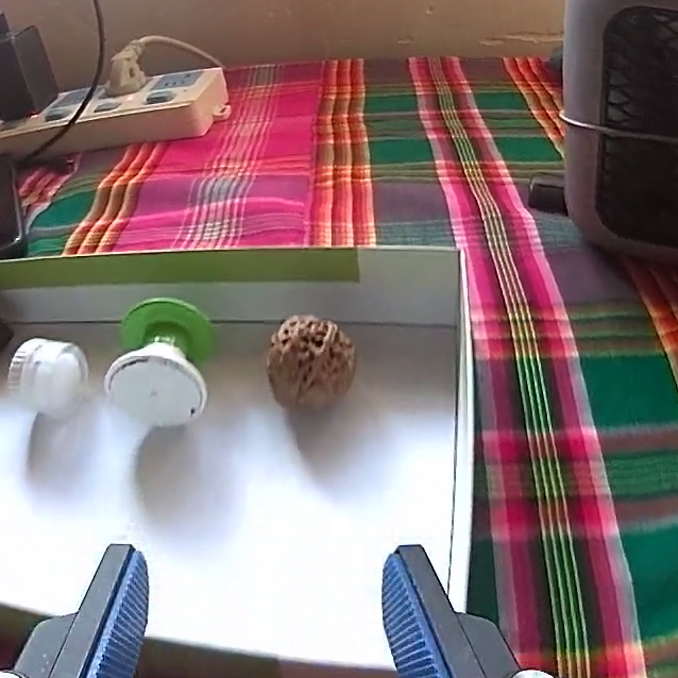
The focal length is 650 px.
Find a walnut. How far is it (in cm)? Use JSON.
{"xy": [314, 358], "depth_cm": 20.4}
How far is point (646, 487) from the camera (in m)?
0.176
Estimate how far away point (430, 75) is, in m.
0.439
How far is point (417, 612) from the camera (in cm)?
9.4
